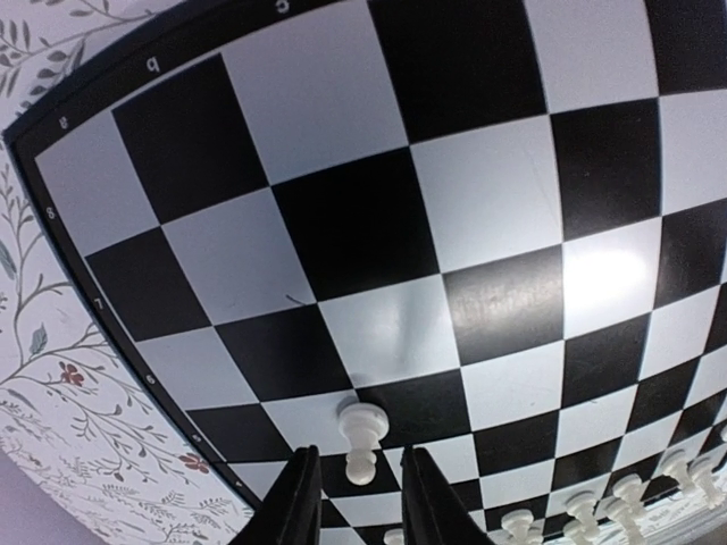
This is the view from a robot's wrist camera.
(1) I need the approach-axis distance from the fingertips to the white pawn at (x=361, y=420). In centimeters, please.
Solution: 1.7 cm.
